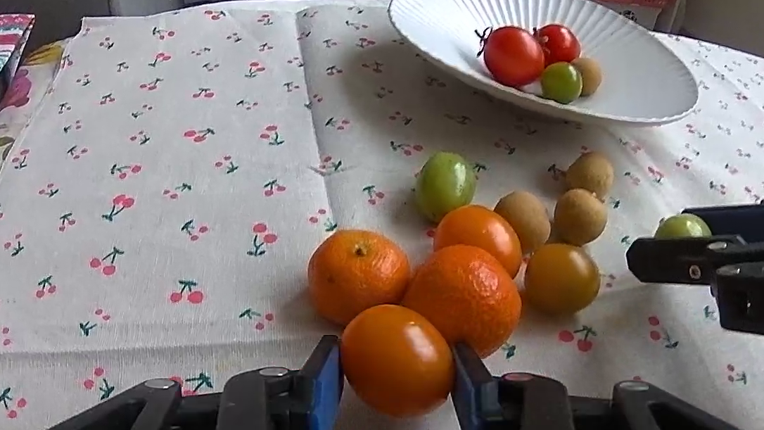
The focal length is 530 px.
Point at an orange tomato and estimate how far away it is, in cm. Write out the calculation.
Location: (397, 364)
Endpoints: (353, 319), (440, 405)
Span in pixels = sqrt((440 - 353)^2 + (405 - 319)^2) = 122 px
True span: about 3.4 cm
Depth = focal length * true span / span in pixels = 530 * 3.4 / 122 = 14.8 cm
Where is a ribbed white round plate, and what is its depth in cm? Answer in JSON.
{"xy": [440, 14], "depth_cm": 34.9}
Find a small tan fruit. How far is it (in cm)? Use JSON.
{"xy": [581, 215], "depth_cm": 22.9}
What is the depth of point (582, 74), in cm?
32.0
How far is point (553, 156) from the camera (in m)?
0.289
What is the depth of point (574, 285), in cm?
19.8
